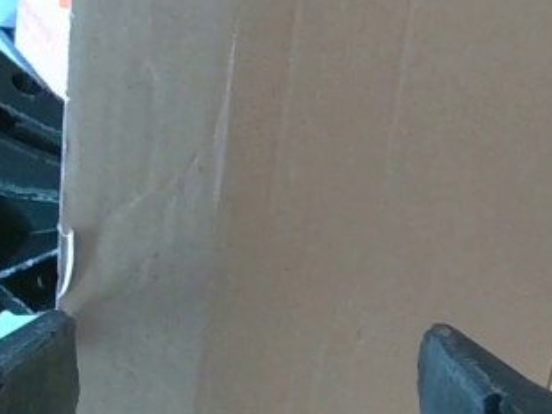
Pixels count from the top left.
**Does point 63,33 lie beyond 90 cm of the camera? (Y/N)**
N.

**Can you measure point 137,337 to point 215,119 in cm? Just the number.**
4.7

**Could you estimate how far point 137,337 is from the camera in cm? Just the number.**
15.7

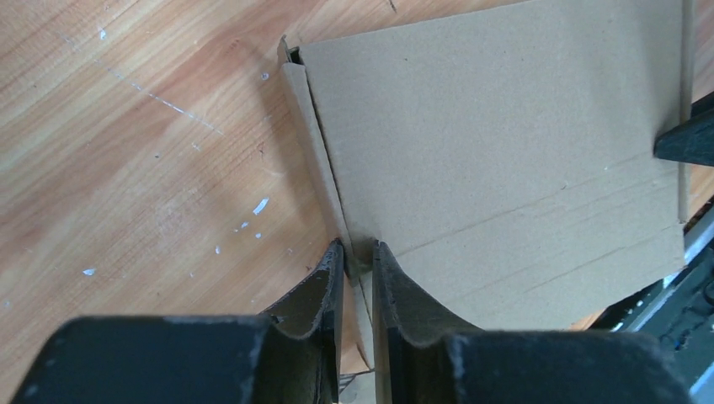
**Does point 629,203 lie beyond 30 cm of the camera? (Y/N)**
N.

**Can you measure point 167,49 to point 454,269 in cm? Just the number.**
14.9

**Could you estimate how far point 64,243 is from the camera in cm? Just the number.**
13.7

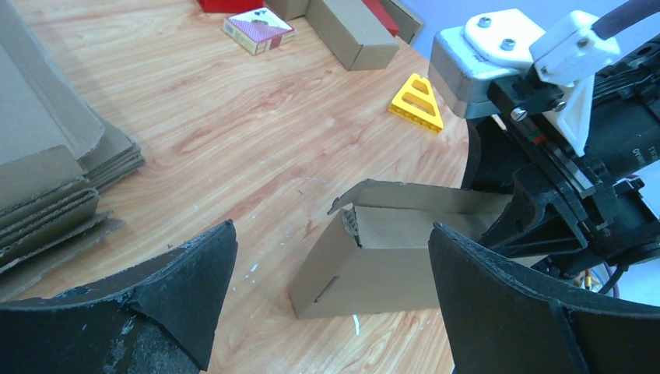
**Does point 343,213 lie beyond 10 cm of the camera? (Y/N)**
Y.

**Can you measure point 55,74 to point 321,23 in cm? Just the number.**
42.2

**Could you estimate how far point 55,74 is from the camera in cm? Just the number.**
26.5

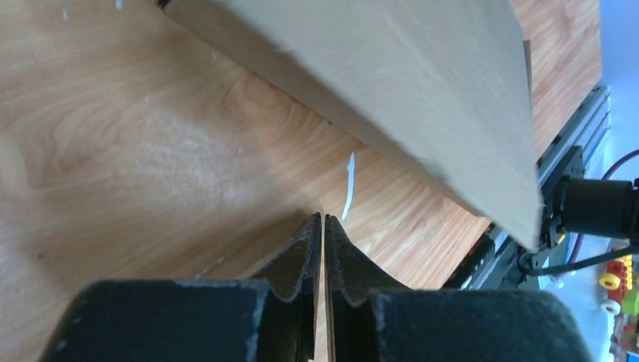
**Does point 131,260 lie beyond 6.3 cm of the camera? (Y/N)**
Y.

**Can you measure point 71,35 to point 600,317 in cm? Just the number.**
82.2

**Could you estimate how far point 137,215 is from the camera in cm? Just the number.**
10.6

